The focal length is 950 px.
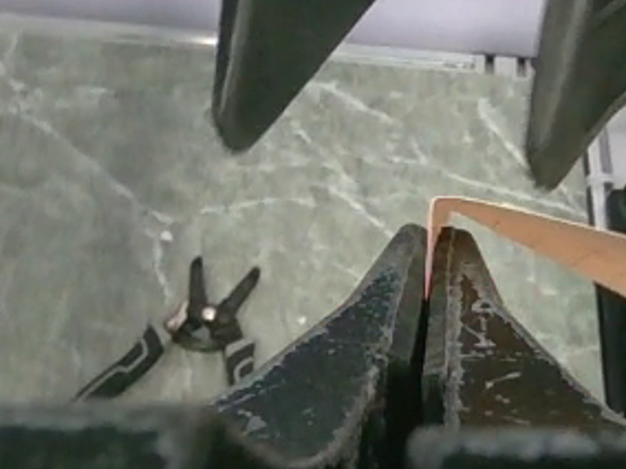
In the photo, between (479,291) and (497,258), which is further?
(497,258)

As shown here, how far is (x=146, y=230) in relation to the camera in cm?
73.5

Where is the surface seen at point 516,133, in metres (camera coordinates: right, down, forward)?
(0.173, -0.085, 0.789)

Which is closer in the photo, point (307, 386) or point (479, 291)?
point (307, 386)

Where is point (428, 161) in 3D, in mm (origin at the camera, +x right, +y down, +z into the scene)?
(95, -59, 770)

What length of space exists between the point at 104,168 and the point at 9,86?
12.0 centimetres

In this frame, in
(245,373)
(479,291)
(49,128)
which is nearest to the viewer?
(479,291)

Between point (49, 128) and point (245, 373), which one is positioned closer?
point (245, 373)

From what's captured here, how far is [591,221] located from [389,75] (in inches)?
8.67

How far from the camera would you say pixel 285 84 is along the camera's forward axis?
9.66 inches

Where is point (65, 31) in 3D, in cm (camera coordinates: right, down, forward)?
(-21.1, -17.7, 85.5)

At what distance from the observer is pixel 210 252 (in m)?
0.722

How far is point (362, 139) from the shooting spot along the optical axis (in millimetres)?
785

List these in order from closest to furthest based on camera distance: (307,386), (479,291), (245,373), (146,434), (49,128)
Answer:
1. (146,434)
2. (307,386)
3. (479,291)
4. (245,373)
5. (49,128)

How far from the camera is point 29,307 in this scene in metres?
0.699

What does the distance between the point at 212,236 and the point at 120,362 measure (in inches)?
4.51

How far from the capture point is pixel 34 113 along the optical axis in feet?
2.629

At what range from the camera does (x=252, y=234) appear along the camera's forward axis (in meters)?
0.732

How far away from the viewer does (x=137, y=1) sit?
0.885 m

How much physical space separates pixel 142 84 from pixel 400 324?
2.438 ft

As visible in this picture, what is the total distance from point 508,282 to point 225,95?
505 millimetres

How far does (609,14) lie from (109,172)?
61.4cm

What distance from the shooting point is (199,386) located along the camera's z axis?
0.664 m
